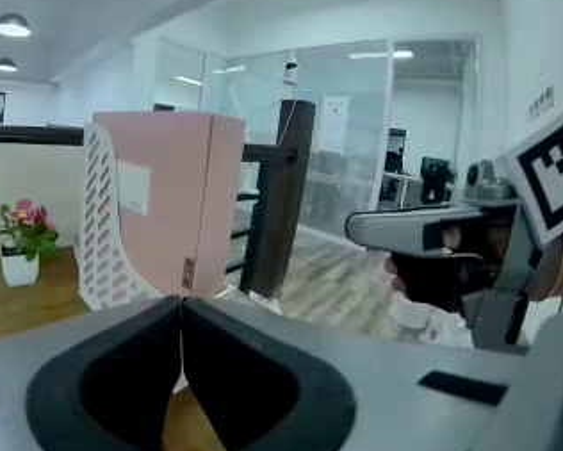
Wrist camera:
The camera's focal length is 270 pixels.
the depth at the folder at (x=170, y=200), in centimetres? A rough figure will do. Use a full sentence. In camera coordinates, the folder at (x=170, y=200) has a depth of 25 cm.
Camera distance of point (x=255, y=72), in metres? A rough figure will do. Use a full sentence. The camera is separated from point (x=255, y=72) by 3.38 m.
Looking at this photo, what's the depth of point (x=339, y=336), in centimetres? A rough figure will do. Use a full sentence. The distance between the lens and point (x=339, y=336) is 9 cm.
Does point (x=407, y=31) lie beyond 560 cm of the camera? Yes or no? no
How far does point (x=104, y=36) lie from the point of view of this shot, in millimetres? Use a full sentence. Seen from the camera, point (x=104, y=36) lies at a depth of 2141 mm.
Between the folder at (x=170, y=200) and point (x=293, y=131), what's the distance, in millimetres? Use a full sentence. Between the folder at (x=170, y=200) and point (x=293, y=131), the distance is 1236 mm.
